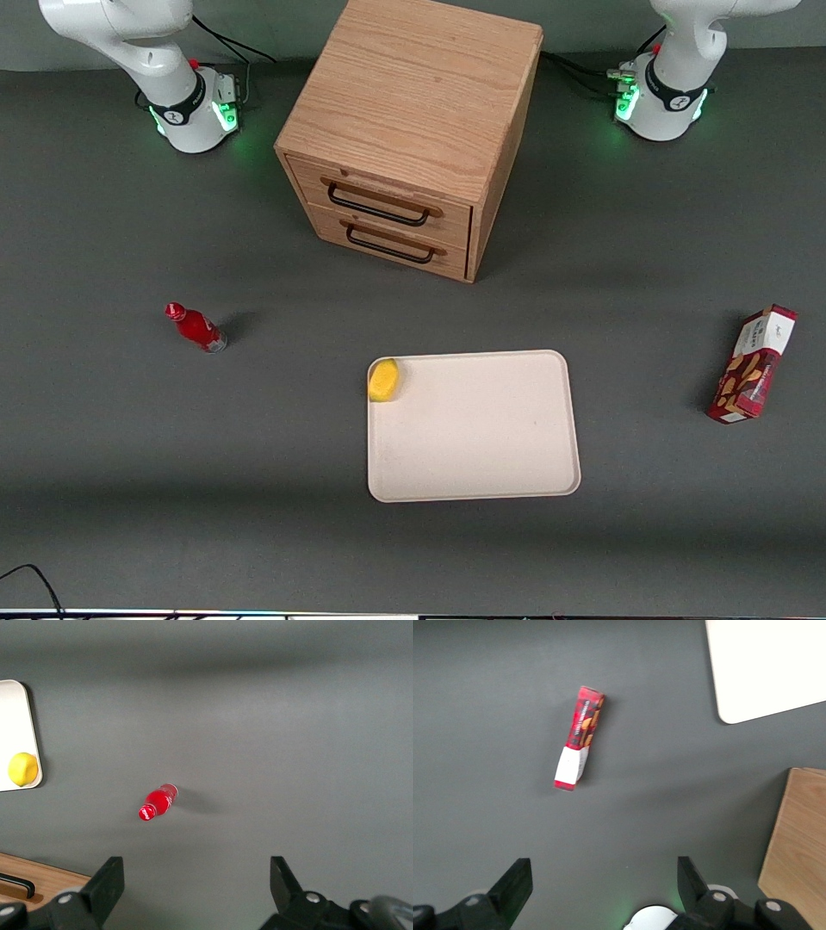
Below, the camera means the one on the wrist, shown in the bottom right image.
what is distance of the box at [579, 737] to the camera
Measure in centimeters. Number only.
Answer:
52.0
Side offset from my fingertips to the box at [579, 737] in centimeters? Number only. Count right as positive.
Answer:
-7.2
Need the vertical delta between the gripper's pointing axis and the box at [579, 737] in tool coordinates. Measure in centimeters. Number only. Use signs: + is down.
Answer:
-7.6
